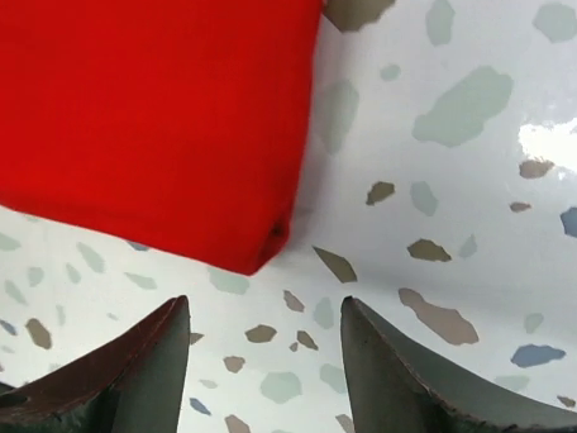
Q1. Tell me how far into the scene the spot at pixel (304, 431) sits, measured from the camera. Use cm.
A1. About 21.4 centimeters.

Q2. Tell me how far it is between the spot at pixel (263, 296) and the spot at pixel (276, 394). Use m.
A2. About 0.050 meters.

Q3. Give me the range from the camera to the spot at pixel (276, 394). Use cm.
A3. About 20.9 centimeters.

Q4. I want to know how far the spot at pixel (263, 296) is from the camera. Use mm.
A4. About 189 millimeters.

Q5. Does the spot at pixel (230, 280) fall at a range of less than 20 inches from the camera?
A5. Yes.

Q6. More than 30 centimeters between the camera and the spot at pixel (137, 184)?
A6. No.

